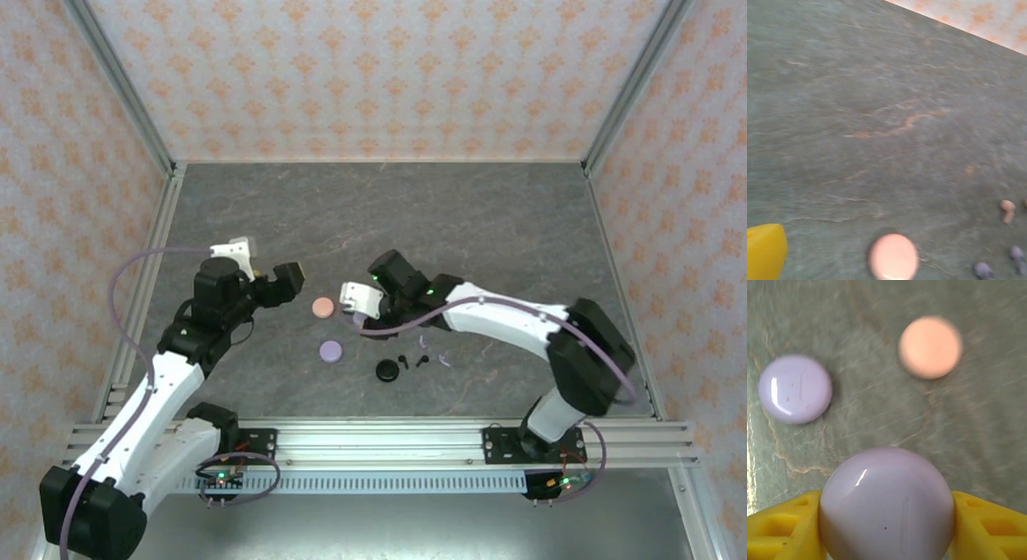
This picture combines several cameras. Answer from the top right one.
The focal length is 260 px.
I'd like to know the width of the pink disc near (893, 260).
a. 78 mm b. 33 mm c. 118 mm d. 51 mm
d.
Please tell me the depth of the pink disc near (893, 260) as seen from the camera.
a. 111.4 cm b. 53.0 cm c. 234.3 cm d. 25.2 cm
d.
